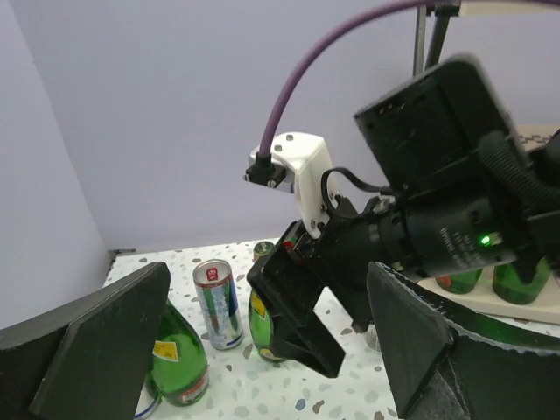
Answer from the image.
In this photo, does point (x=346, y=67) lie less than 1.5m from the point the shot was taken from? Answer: Yes.
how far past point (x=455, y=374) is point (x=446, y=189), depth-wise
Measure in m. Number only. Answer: 0.121
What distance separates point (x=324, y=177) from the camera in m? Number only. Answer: 0.242
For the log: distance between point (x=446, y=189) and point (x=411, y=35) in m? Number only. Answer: 0.530
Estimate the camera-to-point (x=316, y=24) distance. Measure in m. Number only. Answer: 0.584
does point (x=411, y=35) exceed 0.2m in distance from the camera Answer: Yes.
